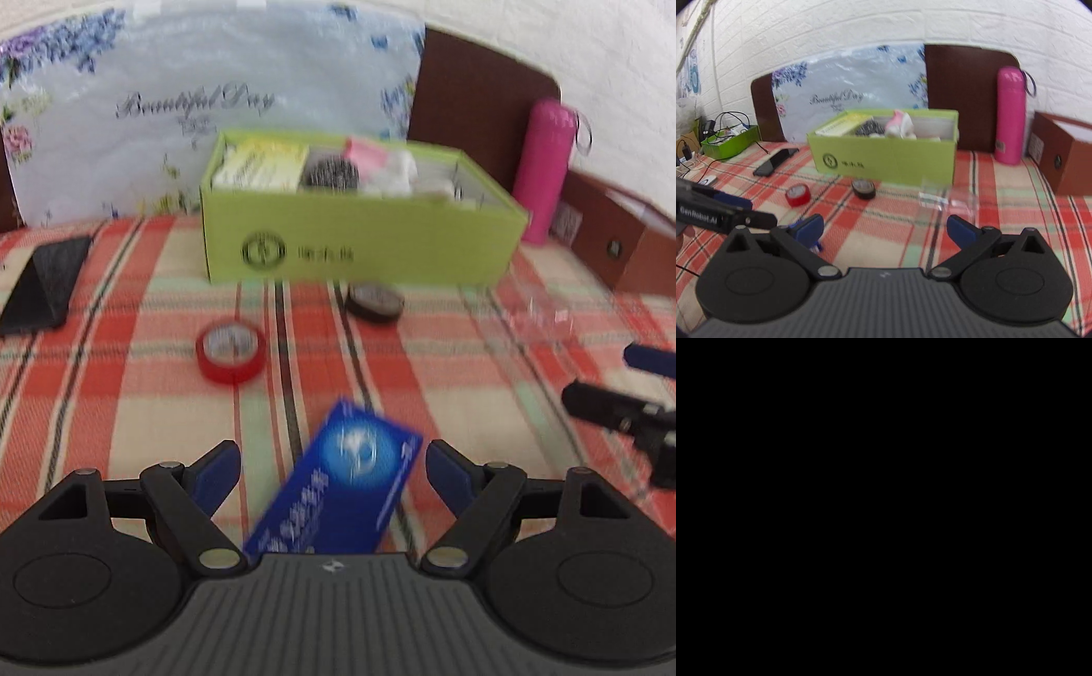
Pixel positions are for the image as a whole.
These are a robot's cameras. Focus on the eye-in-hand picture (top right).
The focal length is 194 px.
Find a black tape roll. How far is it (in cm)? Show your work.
Position in the image: (864, 189)
Edges: (852, 187), (875, 191)
Apparent span = sqrt((875 - 852)^2 + (191 - 187)^2) = 23 px
Physical span ≈ 3.9 cm
Distance = focal length * physical span / apparent span = 194 * 3.9 / 23 = 32.9 cm
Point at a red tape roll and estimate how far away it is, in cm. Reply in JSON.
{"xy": [797, 195], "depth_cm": 30.9}
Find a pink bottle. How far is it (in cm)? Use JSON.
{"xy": [1010, 115], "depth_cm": 30.7}
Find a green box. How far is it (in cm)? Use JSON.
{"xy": [886, 161], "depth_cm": 32.0}
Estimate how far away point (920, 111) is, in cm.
40.9
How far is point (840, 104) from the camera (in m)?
0.48
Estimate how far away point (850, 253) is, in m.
0.23
